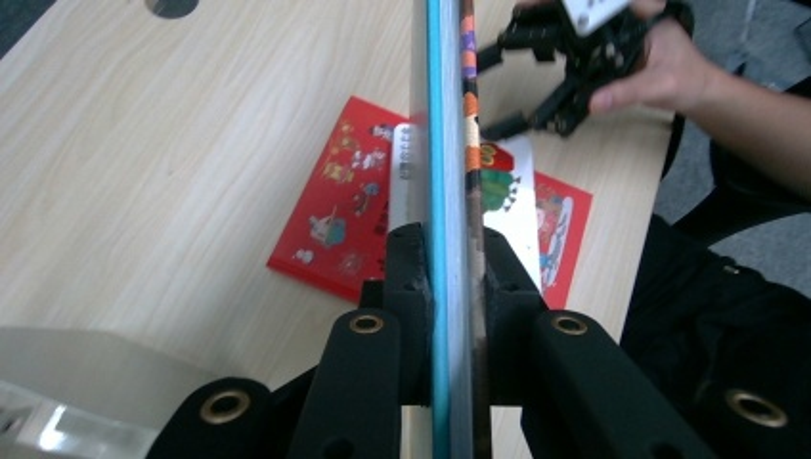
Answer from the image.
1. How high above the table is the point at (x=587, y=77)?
10.1 cm.
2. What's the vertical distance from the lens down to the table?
35.1 cm.
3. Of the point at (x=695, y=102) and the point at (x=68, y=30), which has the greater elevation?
The point at (x=695, y=102).
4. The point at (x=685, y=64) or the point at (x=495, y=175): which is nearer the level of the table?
The point at (x=495, y=175).
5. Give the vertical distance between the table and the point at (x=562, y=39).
10.1 cm.
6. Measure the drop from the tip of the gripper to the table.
24.2 cm.
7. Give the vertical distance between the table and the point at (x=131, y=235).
0.0 cm.
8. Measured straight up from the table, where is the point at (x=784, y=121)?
8.0 cm.
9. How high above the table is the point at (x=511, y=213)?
2.4 cm.
